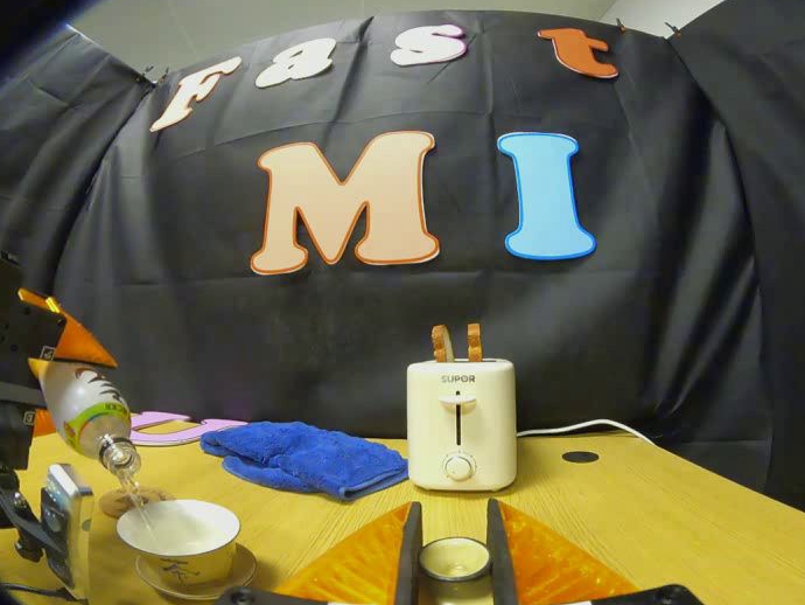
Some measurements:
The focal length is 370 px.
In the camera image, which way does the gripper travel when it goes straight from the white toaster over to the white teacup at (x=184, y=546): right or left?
left
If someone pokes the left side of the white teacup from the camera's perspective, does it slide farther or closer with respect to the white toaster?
closer
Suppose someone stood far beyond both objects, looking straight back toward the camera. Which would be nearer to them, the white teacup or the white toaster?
the white toaster
